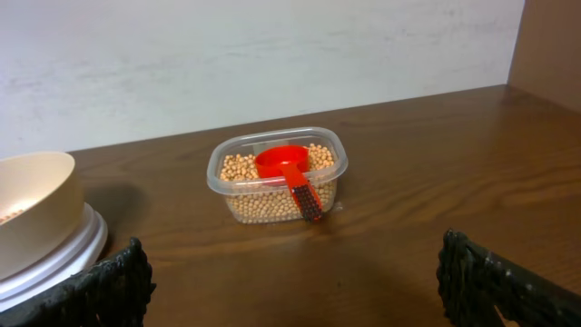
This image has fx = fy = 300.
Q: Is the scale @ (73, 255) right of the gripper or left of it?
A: Left.
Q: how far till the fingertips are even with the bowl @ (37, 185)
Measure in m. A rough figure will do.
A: 0.24 m.
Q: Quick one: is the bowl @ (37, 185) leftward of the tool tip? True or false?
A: True.
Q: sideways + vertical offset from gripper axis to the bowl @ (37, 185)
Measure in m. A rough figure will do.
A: 0.31 m left and 0.10 m down.
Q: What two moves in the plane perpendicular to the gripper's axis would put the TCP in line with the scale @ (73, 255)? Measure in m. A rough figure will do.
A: 0.23 m left and 0.15 m down.
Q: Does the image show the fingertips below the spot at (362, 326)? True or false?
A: False.
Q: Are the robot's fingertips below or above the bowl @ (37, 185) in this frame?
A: Below.
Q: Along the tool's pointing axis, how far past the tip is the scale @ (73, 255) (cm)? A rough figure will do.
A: 16 cm.
